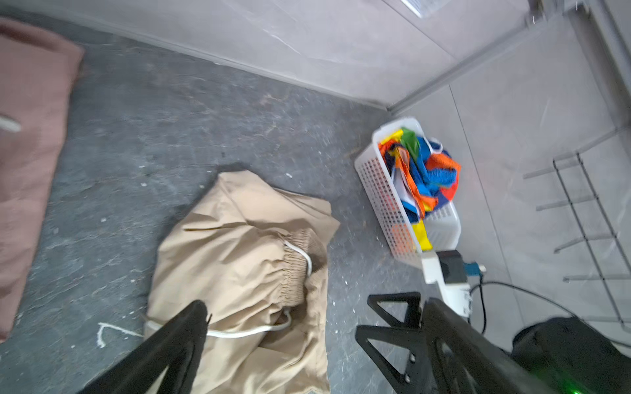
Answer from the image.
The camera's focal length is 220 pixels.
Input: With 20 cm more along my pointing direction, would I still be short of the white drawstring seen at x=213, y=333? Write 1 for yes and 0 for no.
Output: 0
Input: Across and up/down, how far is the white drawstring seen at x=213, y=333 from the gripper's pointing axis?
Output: You'd move 11.7 cm to the left and 17.0 cm down.
